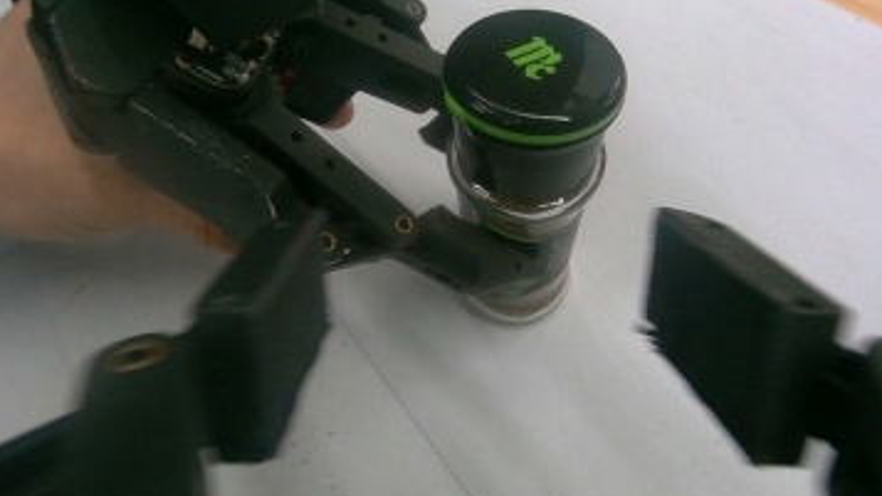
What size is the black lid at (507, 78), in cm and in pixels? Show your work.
Physical span ≈ 4.0 cm
Edges: (443, 78), (626, 78)
Span in the image = 626 − 443 = 183 px
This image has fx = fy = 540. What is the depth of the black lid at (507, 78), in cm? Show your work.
Distance from the camera = focal length × physical span ÷ span in the image = 540 × 4.0 ÷ 183 = 11.8 cm
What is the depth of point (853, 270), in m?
0.202
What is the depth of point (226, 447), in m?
0.071
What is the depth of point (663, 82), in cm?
25.9
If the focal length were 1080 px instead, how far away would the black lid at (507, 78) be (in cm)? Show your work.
Distance from the camera = focal length × physical span ÷ span in the image = 1080 × 4.0 ÷ 183 = 23.6 cm
